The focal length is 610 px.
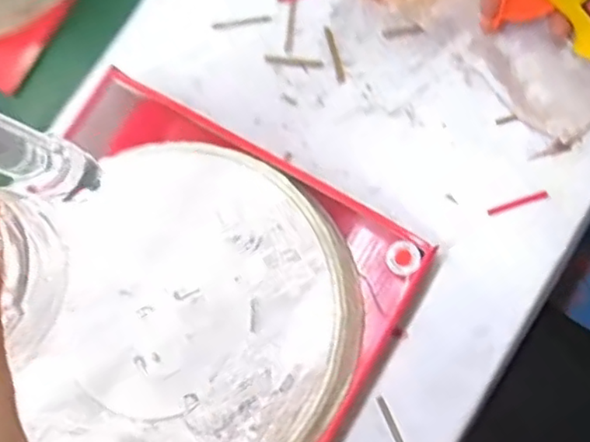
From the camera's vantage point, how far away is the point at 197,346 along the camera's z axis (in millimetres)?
362

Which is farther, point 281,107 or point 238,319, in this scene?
point 281,107

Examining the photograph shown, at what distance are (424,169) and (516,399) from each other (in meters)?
0.185

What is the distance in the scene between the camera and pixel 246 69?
1.433ft

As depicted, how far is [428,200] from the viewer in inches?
15.41

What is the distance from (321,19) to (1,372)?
1.013 ft

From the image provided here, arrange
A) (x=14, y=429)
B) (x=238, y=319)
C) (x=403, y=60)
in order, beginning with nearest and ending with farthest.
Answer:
(x=14, y=429) → (x=238, y=319) → (x=403, y=60)

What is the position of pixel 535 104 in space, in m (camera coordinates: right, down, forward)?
(0.159, -0.078, 0.384)

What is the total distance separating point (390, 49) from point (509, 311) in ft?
0.634

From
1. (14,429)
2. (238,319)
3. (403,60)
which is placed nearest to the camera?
(14,429)

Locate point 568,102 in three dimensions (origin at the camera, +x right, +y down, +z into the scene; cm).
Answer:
(17.8, -7.8, 37.6)

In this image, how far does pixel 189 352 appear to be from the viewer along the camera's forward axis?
14.24 inches

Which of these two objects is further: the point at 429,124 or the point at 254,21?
the point at 254,21

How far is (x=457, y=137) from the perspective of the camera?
0.393m

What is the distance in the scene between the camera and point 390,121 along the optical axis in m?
0.406

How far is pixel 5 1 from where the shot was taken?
0.464 metres

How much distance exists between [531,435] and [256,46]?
0.339 m

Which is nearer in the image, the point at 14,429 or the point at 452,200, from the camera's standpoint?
the point at 14,429

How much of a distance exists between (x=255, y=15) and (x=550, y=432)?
36.2 cm

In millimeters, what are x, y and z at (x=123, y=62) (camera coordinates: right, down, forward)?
(-112, -107, 445)

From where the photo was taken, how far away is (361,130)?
410 mm

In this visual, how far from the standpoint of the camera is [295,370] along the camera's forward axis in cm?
34.5

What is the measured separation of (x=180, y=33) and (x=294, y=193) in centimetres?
15.7
